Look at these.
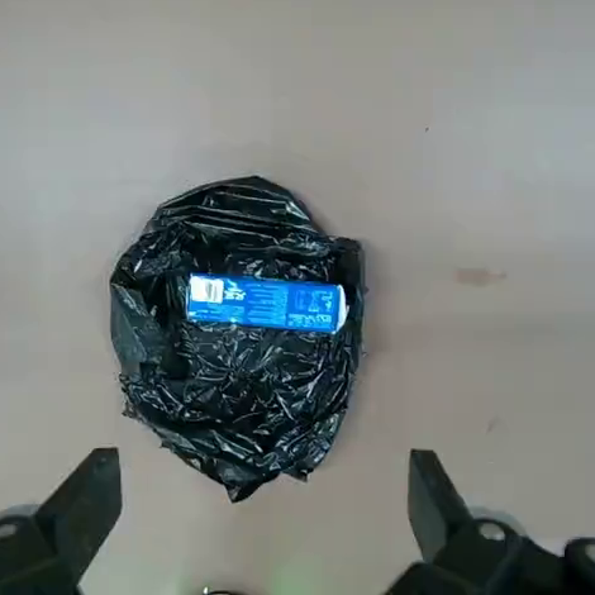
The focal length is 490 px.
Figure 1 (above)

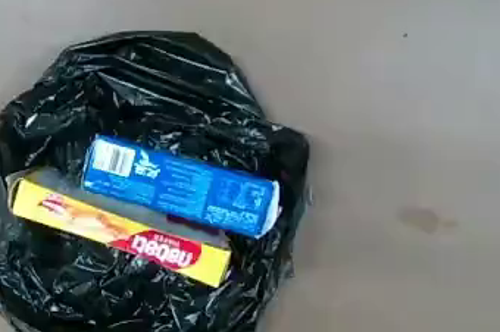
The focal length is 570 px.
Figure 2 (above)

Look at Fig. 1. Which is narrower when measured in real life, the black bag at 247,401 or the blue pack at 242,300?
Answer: The blue pack
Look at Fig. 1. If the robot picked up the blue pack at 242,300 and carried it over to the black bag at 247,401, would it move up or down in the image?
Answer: Down
